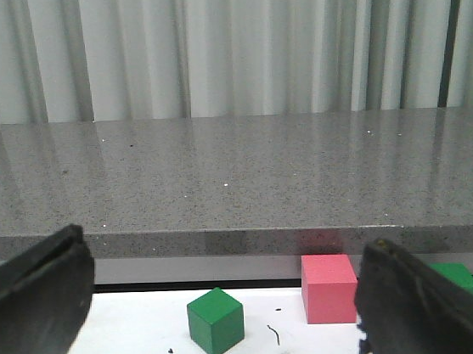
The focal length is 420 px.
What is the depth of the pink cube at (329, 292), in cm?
51.3
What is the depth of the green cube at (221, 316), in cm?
51.0
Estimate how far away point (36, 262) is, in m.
0.080
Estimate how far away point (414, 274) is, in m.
0.083
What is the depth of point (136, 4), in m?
1.082
